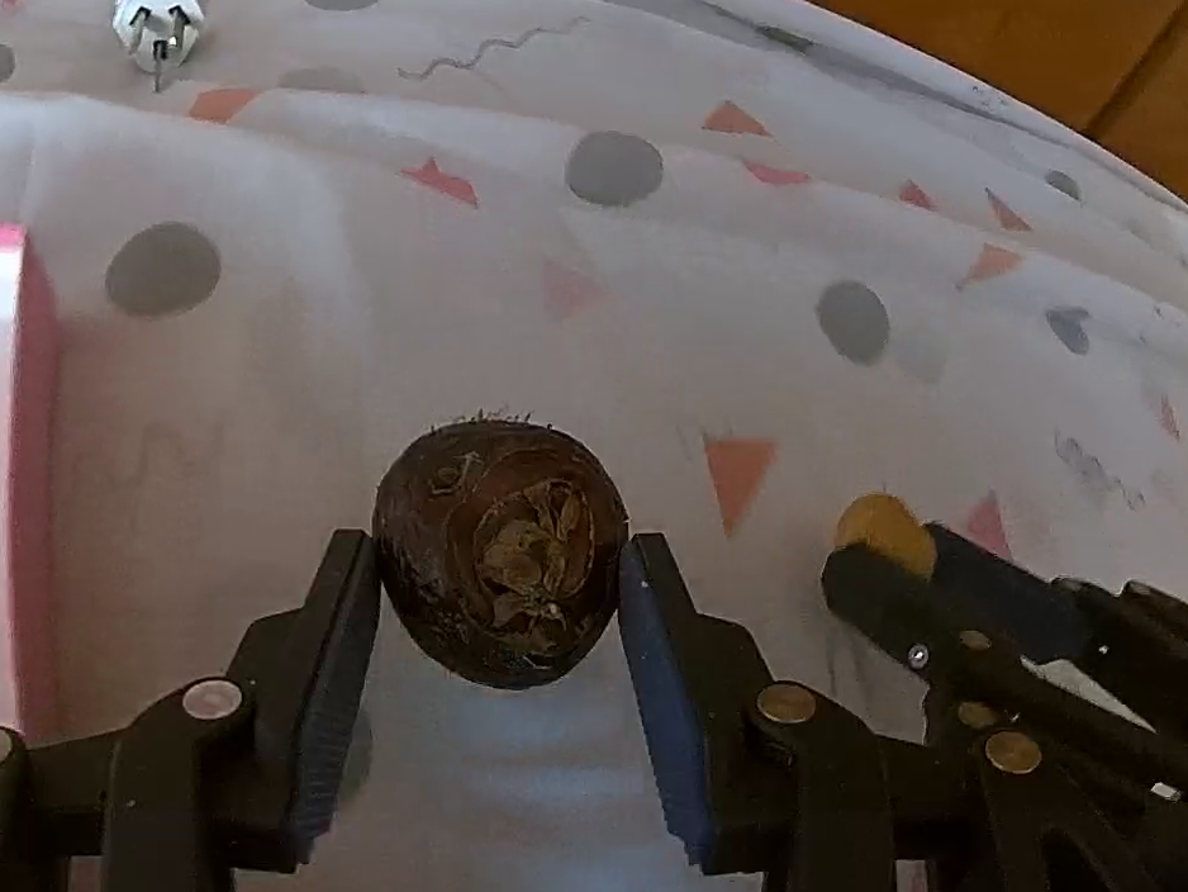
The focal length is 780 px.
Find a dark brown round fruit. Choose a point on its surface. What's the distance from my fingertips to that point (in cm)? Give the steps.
Where the fingertips would meet: at (493, 548), depth ≈ 13.1 cm
Dark brown round fruit: at (498, 523), depth ≈ 11.3 cm
Forward = object depth - fingertip depth = 11.3 - 13.1 = -1.8 cm
Right of the fingertips ≈ 0.1 cm
Down from the fingertips ≈ -0.8 cm
Straight-line distance = √(forward² + right² + down²) = √((-1.8)² + 0.1² + (-0.8)²) = 2.0 cm
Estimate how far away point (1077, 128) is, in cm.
38.0
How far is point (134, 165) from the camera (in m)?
0.192
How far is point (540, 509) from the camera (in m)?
0.116
